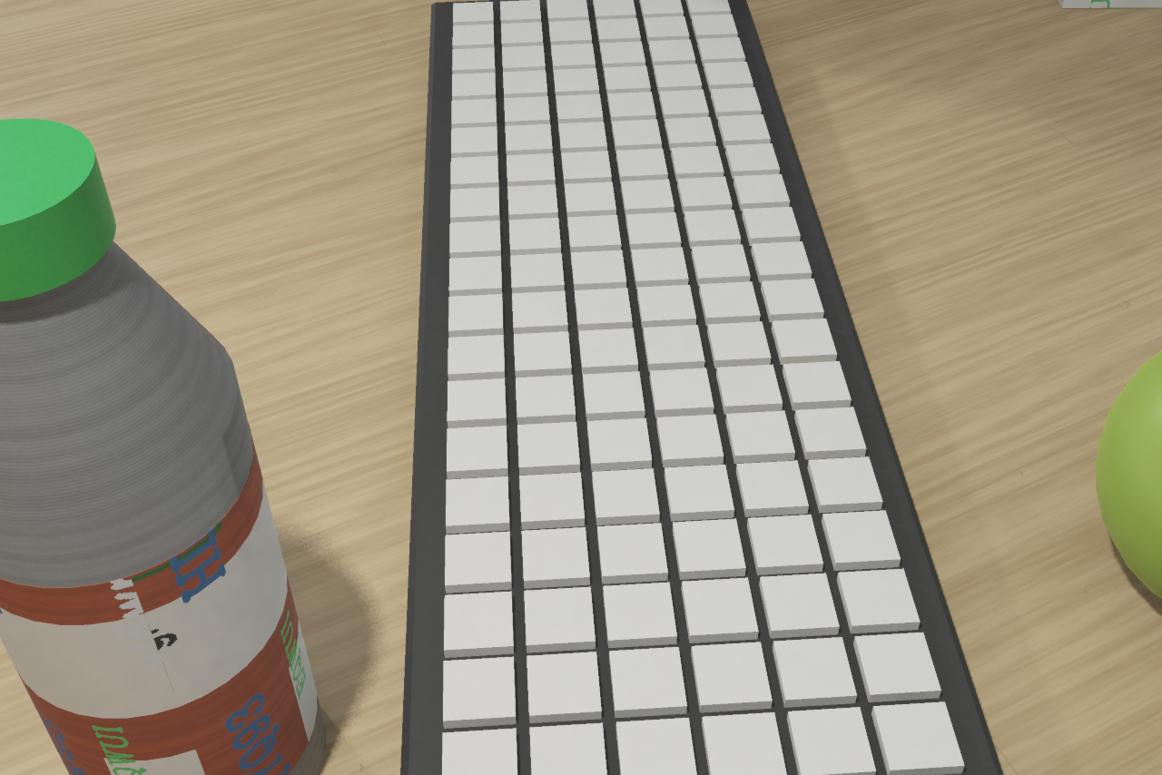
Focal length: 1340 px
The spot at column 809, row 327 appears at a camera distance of 0.391 m.
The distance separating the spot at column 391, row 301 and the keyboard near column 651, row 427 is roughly 0.109 m.
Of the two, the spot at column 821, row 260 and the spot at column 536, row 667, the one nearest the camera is the spot at column 536, row 667.
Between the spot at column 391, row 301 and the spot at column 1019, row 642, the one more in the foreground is the spot at column 1019, row 642.
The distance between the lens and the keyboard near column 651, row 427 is 0.365 m.
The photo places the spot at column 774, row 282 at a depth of 0.406 m.
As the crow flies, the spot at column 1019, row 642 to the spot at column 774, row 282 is 0.132 m.
